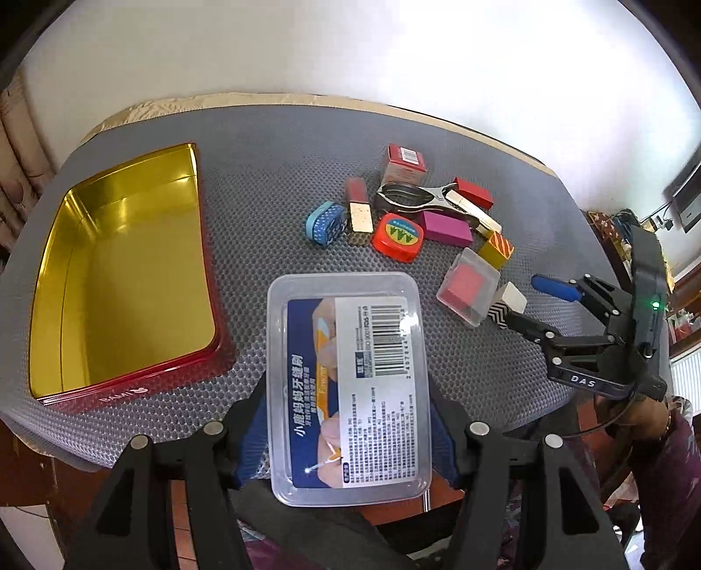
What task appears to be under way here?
Someone seems to be using hand-held grippers to move items on a table, possibly into the open tin.
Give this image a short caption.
Gripper holding a labelled plastic box
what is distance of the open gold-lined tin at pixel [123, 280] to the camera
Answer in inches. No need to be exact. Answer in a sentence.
I'd say 8 in.
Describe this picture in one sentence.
Seen from a wrist or gripper camera, black jaws hold a clear plastic box with a printed label over a grey textured table, with an open gold-lined red tin on the left, a cluster of small items in the middle, and another black gripper held by a person on the right.
